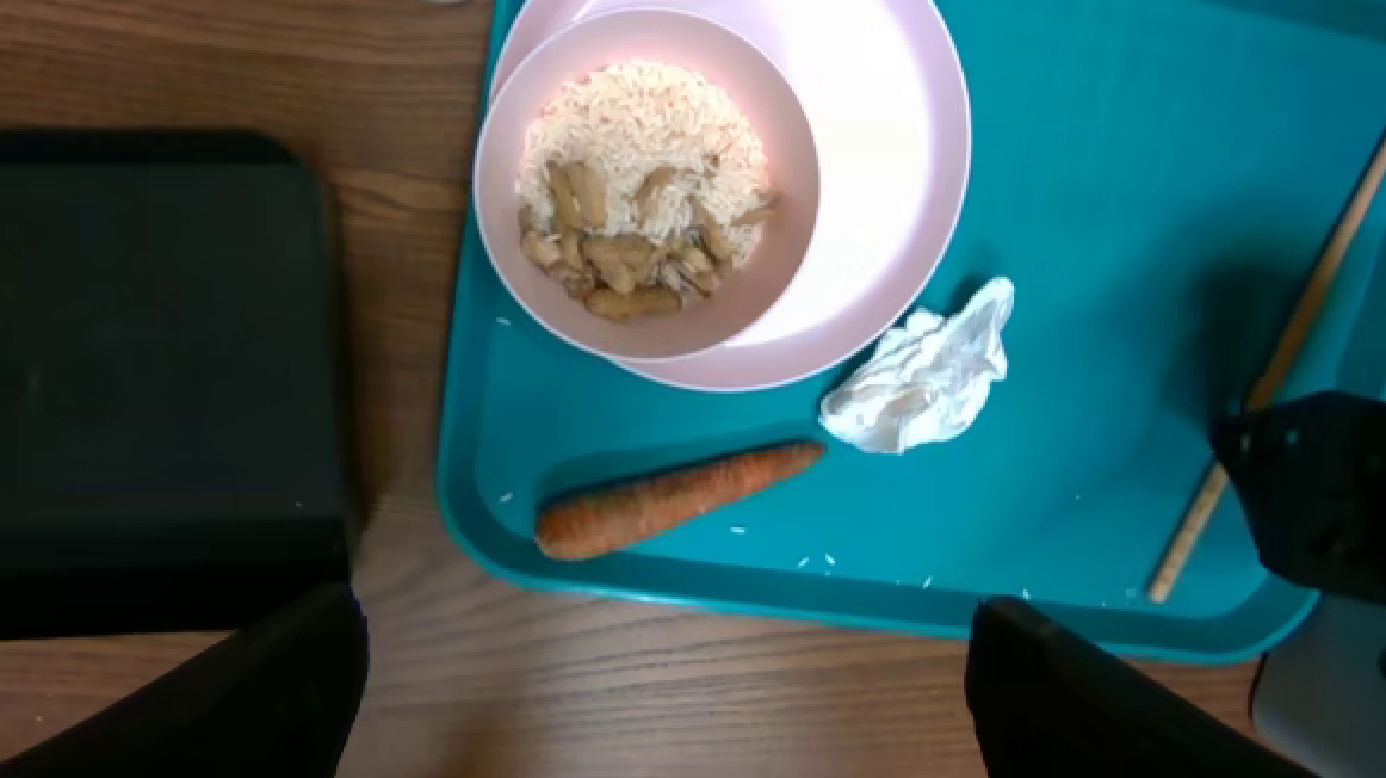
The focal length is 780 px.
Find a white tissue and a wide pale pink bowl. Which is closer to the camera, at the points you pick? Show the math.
White tissue: pixel (910, 399), depth ≈ 32.0 cm
Wide pale pink bowl: pixel (645, 34), depth ≈ 26.9 cm
Comparison: 26.9 < 32.0
Answer: wide pale pink bowl
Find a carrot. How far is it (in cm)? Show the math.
Location: (597, 523)
Edge pixels: (536, 539), (808, 466)
Apparent size = √((808 - 536)² + (539 - 466)²) = 282 px
Actual size ≈ 11.9 cm
Distance from the camera = focal length × actual size / apparent size = 780 × 11.9 / 282 = 32.9 cm
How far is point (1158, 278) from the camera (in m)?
0.341
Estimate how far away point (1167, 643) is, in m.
0.367
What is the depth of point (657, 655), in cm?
35.8
